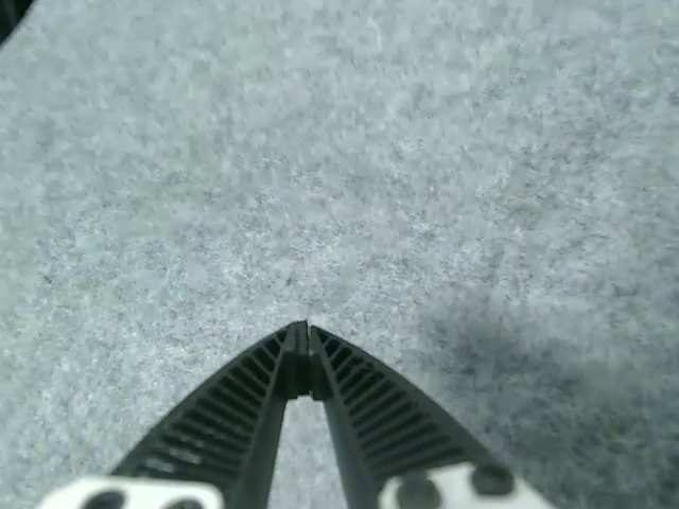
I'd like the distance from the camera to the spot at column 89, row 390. around 0.222 m
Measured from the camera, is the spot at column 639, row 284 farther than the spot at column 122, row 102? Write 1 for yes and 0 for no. 0
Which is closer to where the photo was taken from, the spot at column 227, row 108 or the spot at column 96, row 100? the spot at column 227, row 108
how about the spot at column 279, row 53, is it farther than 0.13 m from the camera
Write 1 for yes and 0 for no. 1
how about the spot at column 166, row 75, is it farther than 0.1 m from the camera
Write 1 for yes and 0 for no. 1
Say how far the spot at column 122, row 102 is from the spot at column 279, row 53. around 0.102 m
